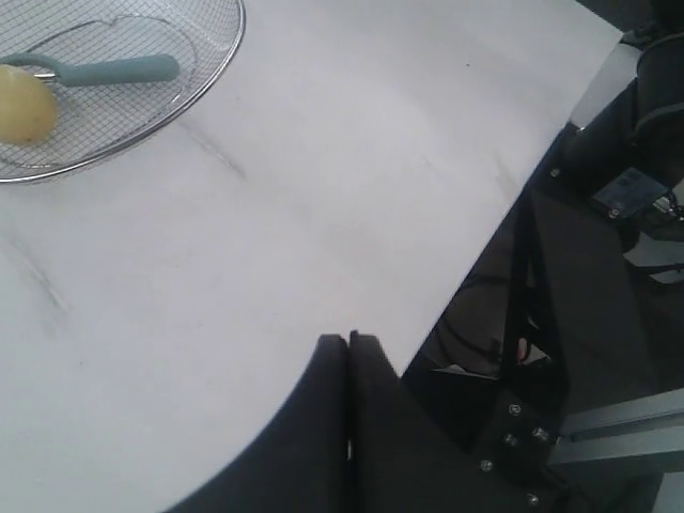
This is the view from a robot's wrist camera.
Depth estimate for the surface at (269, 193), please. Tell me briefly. Roughly 0.475 m.
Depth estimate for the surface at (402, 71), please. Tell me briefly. Roughly 0.581 m.
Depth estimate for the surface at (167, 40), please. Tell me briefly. Roughly 0.522 m.
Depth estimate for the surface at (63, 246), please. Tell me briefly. Roughly 0.421 m.
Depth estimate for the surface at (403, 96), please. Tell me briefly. Roughly 0.563 m.
